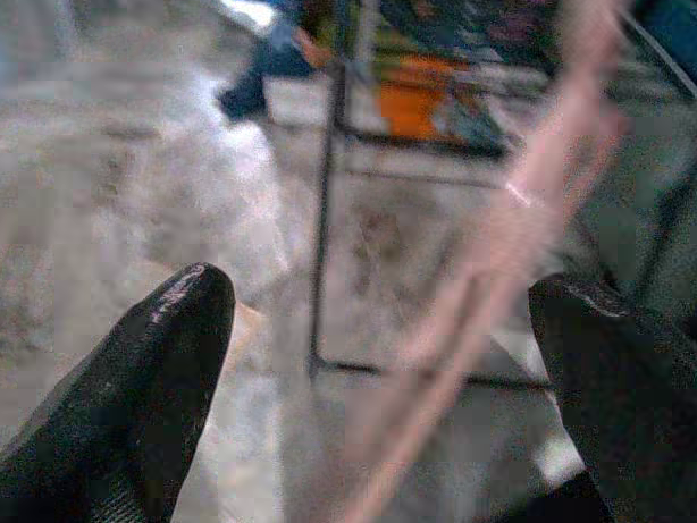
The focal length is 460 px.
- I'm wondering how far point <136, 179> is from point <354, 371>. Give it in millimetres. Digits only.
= 740
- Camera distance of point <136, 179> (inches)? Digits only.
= 45.2
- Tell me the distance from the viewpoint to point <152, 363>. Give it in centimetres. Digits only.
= 6.5
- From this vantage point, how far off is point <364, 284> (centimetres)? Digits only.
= 100.1
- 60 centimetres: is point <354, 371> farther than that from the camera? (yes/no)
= Yes
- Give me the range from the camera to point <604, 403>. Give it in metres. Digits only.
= 0.076
